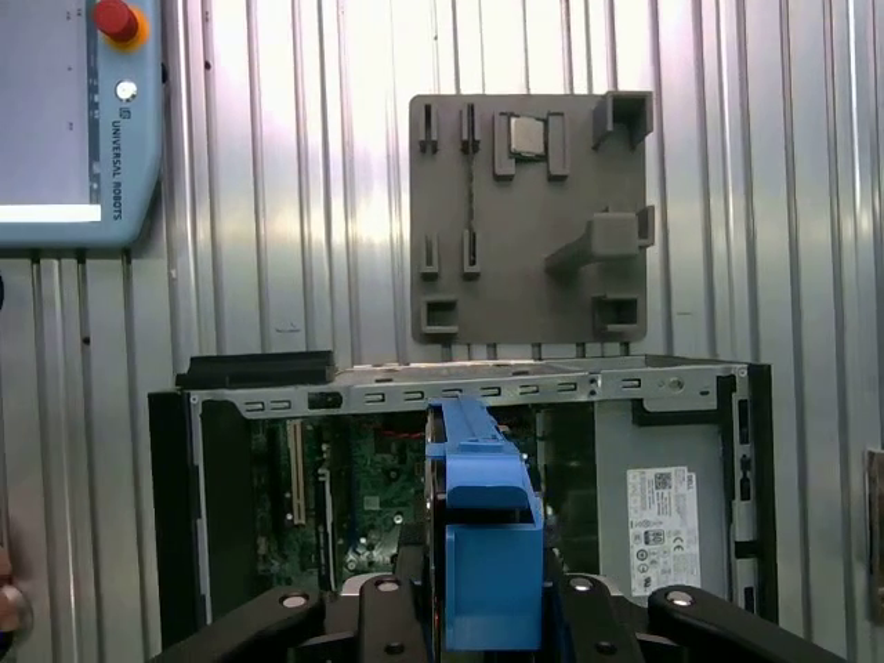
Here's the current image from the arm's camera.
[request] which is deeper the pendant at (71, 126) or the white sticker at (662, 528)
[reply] The pendant.
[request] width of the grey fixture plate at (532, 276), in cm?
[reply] 20.4 centimeters.
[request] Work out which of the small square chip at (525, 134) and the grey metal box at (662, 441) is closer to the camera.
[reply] The grey metal box.
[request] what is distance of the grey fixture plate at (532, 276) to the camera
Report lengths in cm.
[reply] 48.2 centimeters.
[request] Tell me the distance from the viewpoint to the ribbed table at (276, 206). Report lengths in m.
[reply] 0.484 meters.
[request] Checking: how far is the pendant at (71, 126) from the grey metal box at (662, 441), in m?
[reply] 0.514 meters.
